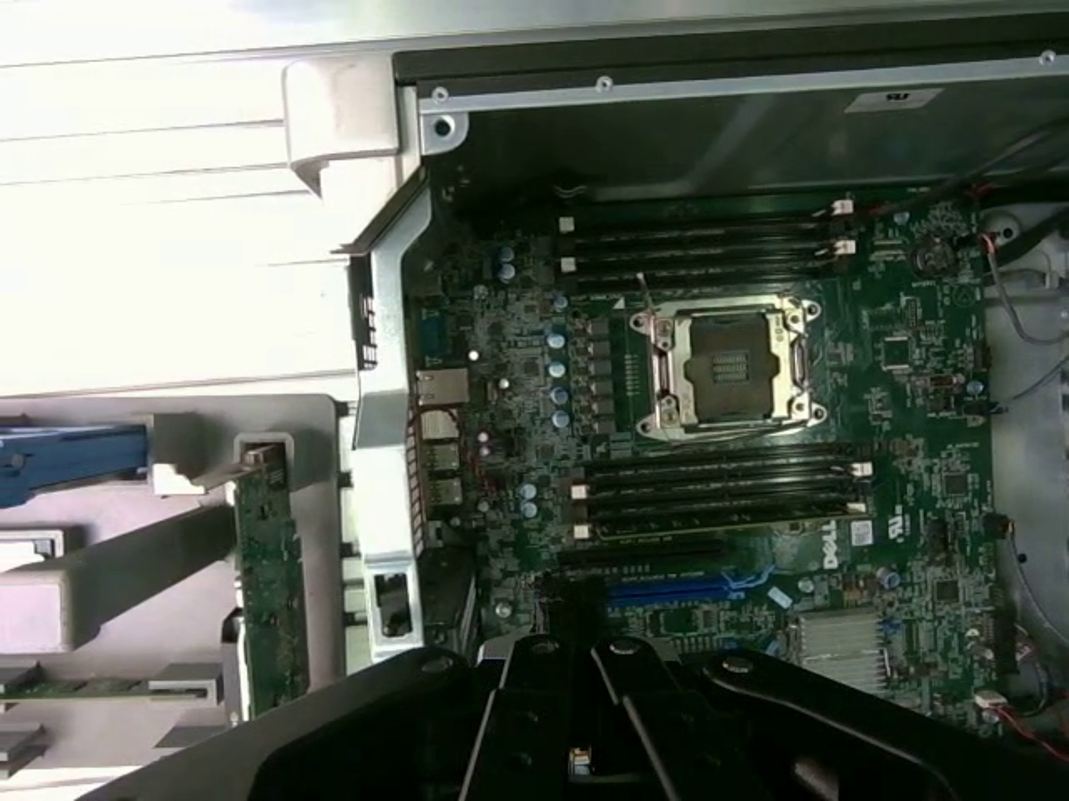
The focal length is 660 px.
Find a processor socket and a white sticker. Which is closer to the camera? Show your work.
Processor socket: at (729, 357), depth ≈ 34.7 cm
White sticker: at (896, 99), depth ≈ 23.8 cm
Comparison: 23.8 < 34.7
Closer to the camera: white sticker
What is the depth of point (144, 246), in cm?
36.5
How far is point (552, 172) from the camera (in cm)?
29.4
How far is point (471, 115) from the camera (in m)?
0.201
